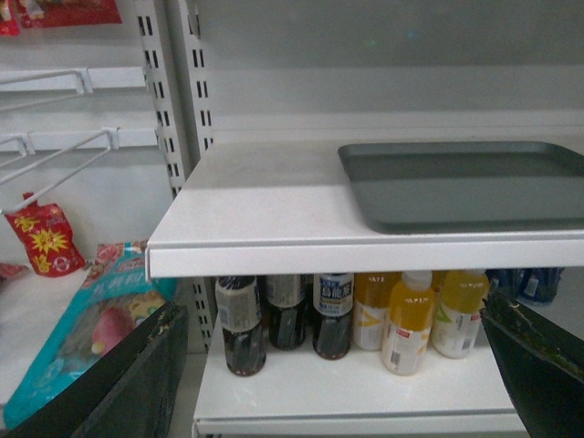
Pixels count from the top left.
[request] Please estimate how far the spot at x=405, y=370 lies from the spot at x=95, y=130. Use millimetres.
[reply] 662 millimeters
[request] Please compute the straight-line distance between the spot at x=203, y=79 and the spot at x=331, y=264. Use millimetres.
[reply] 428 millimeters
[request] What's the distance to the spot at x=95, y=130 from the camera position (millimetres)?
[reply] 648 millimeters
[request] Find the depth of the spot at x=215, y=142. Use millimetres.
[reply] 676 millimeters
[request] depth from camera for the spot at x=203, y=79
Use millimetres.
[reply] 624 millimeters
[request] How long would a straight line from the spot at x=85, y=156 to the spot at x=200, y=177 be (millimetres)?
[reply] 285 millimeters
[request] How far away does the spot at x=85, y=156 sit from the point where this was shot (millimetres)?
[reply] 671 millimeters
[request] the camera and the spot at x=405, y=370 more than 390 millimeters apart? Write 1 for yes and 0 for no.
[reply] 1
